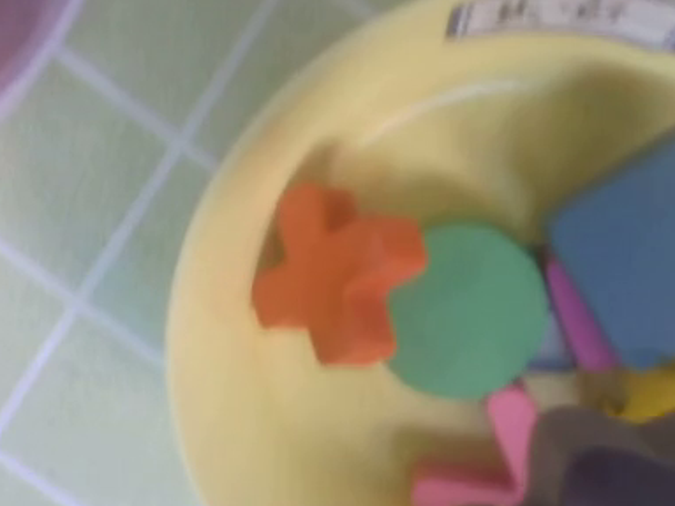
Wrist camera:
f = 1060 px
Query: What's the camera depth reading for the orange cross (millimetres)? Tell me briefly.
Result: Close to 204 mm.
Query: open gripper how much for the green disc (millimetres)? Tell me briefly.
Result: My estimate is 31 mm.
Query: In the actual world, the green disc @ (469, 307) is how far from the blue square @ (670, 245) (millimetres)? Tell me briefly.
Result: It comes to 38 mm.
